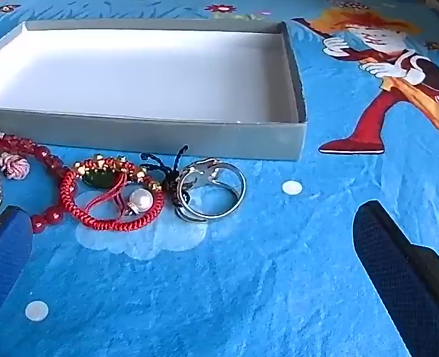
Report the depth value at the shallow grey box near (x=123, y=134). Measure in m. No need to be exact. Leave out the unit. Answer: 0.25
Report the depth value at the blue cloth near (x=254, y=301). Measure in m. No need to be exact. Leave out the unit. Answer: 0.19
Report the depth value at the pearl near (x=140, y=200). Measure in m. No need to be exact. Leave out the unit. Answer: 0.22
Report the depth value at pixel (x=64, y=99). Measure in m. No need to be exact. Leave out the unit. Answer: 0.31
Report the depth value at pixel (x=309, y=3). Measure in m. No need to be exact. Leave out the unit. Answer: 0.50
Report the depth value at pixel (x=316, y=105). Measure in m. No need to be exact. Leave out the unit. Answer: 0.31
